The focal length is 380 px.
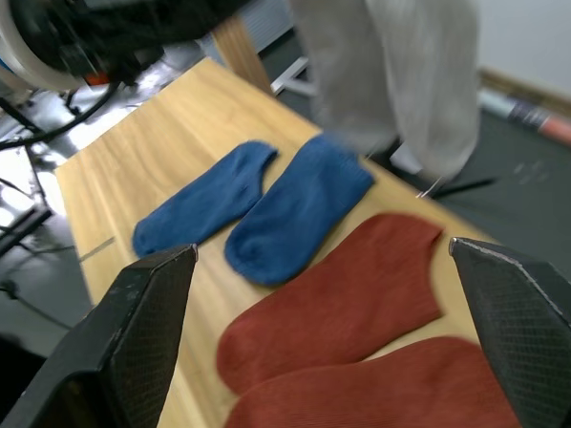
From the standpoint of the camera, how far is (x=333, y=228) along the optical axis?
31.6 centimetres

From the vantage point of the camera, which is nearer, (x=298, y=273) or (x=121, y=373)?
(x=121, y=373)

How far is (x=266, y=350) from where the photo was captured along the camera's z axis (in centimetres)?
23.8

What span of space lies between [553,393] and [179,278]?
7.8cm

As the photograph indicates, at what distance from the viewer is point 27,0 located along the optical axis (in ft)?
0.512

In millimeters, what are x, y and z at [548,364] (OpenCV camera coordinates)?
(46, 26, 63)

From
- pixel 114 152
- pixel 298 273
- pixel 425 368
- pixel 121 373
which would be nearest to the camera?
pixel 121 373

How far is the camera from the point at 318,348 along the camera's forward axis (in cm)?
22.9

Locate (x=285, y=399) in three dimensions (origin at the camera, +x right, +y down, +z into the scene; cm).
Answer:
(0.0, 10.5, 21.1)

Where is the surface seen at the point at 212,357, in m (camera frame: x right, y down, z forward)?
(-0.050, 0.098, 0.255)

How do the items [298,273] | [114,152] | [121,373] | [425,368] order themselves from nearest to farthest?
[121,373] < [425,368] < [298,273] < [114,152]

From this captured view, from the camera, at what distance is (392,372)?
207mm

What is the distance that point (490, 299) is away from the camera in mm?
83

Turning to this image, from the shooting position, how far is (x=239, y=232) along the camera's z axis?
32.6 centimetres

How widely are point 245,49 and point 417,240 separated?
0.385 meters

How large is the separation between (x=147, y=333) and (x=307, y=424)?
0.536 feet

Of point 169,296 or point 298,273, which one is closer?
point 169,296

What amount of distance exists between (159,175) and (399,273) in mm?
289

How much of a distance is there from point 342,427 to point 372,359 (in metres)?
0.040

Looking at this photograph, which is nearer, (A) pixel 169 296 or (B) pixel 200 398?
(A) pixel 169 296

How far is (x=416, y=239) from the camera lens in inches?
10.44

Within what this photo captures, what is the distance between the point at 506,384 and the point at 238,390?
189 millimetres

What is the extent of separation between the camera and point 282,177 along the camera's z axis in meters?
0.351
